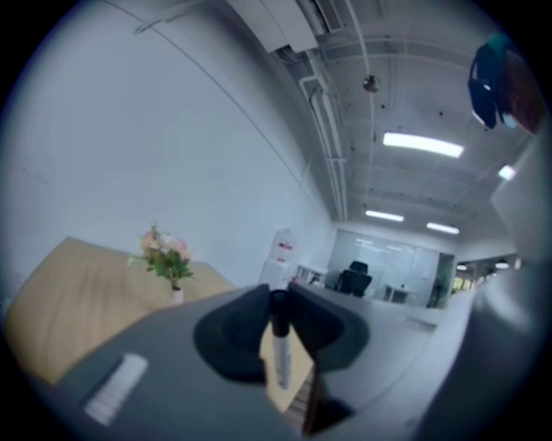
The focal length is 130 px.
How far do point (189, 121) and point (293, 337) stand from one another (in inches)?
53.96

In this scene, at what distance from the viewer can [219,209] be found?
1.027 m

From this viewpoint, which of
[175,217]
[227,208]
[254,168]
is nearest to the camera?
[175,217]

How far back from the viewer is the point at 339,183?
8.857ft

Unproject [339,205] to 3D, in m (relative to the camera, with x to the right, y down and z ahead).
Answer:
(1.859, -0.449, 3.654)

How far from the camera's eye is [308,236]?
295.6cm

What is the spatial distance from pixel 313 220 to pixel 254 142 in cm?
233.4

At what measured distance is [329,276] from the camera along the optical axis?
450.0 cm

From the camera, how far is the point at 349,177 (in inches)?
144.21

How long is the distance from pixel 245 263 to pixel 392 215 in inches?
176.15

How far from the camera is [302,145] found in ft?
6.674

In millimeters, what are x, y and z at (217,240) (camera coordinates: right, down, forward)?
(-515, 177, 1060)

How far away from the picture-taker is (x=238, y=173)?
1.116 meters

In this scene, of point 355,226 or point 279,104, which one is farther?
point 355,226

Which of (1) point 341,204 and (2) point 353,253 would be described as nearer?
(1) point 341,204

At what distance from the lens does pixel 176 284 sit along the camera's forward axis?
322 millimetres

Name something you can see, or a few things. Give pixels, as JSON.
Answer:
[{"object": "pen", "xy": [280, 350]}]

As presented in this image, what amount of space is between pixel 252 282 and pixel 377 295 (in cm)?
467.4
